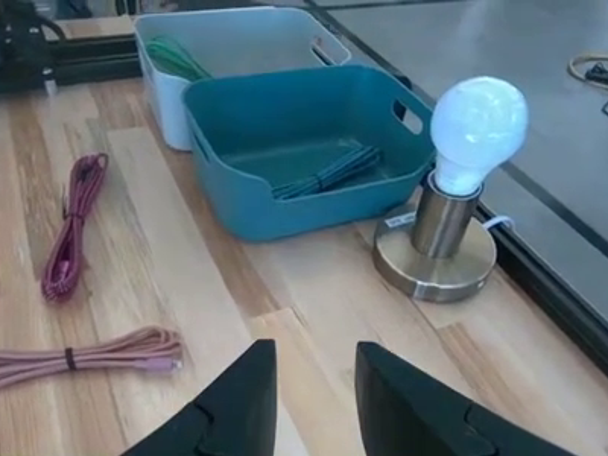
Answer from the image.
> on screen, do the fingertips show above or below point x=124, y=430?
The fingertips appear above point x=124, y=430 in the frame.
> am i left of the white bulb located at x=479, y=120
Yes.
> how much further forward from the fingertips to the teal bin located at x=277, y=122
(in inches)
The teal bin located at x=277, y=122: 15.7 inches.
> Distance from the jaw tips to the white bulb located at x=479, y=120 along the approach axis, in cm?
Close to 21.8 centimetres.
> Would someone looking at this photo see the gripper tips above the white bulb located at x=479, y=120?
No.
